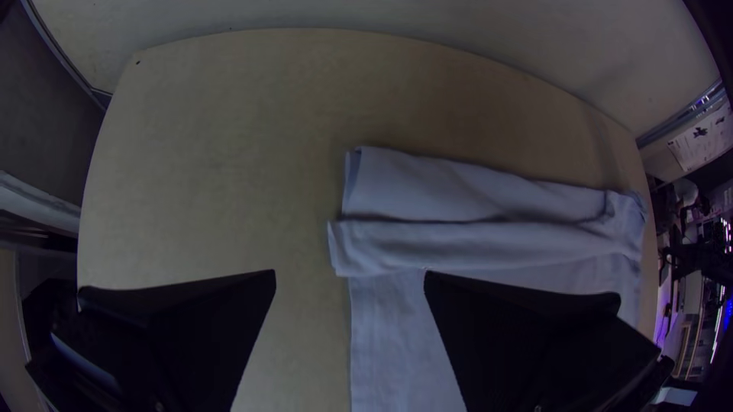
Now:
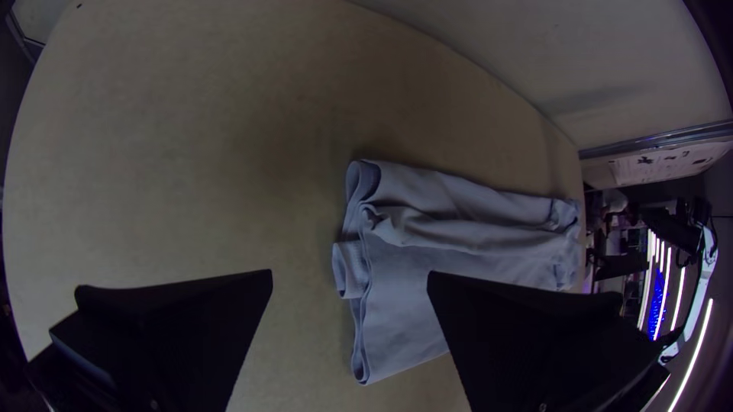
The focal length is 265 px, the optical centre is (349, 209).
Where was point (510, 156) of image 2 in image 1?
[546, 147]
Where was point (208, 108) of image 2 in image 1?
[246, 126]
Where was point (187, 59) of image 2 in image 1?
[229, 94]
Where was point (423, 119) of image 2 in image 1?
[437, 117]
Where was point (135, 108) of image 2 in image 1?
[193, 130]
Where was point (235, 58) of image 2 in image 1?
[265, 89]
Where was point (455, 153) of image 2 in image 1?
[476, 146]
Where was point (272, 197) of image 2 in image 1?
[296, 188]
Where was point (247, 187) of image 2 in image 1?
[276, 180]
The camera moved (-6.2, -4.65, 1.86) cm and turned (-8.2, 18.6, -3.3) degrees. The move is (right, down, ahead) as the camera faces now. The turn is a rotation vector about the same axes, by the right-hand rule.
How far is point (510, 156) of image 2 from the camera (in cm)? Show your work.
Same point in image 1: (546, 147)
Lens distortion: too large to triangulate
Estimated depth ≈ 36.1 cm
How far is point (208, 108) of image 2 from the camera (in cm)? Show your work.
Same point in image 1: (246, 126)
Lens distortion: too large to triangulate
Estimated depth ≈ 16.0 cm
